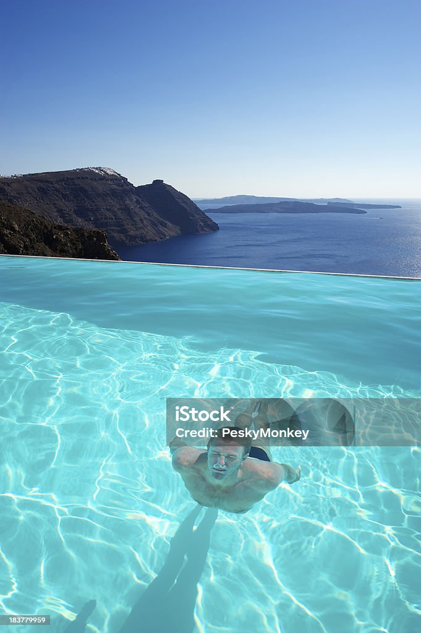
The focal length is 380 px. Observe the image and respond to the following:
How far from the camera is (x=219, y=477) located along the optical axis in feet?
8.66

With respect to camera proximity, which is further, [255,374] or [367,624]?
[255,374]

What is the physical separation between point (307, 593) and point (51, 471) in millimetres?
2235

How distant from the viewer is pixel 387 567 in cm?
246

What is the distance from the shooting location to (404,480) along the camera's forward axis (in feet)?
10.5

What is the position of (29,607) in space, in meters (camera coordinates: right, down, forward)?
(-1.06, 1.70, 2.19)

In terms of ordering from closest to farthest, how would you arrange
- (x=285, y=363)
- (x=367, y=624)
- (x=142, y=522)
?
1. (x=367, y=624)
2. (x=142, y=522)
3. (x=285, y=363)

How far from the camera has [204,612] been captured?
7.25 feet

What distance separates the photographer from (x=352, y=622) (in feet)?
7.04

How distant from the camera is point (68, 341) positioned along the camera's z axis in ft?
19.0

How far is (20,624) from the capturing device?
83.4 inches

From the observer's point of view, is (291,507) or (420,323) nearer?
(291,507)

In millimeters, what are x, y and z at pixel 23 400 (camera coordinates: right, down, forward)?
(-2129, 959, 4273)

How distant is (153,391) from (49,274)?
703 centimetres

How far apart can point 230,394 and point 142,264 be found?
805 cm

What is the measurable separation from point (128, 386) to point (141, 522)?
194 cm

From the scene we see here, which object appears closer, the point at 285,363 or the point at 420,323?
the point at 285,363

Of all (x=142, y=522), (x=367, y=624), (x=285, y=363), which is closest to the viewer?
(x=367, y=624)

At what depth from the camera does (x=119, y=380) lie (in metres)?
4.69

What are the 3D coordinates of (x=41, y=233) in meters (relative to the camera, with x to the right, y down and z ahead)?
(-12.05, -5.87, 26.75)

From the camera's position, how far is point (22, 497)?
299cm

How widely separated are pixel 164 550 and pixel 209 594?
0.43 metres

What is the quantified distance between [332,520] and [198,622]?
1.20 meters
